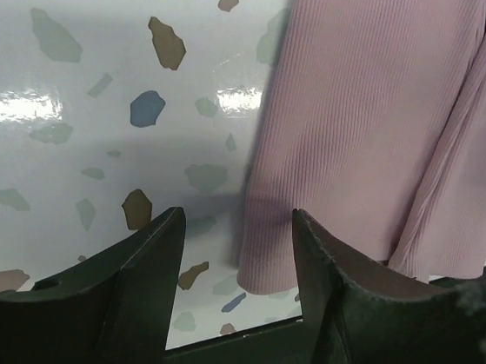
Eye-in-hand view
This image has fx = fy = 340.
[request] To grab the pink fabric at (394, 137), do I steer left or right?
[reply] Right
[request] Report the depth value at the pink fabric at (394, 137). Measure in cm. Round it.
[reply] Around 18 centimetres
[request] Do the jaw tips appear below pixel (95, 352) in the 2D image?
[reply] No
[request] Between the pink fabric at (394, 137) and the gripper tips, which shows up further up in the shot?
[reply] The pink fabric at (394, 137)
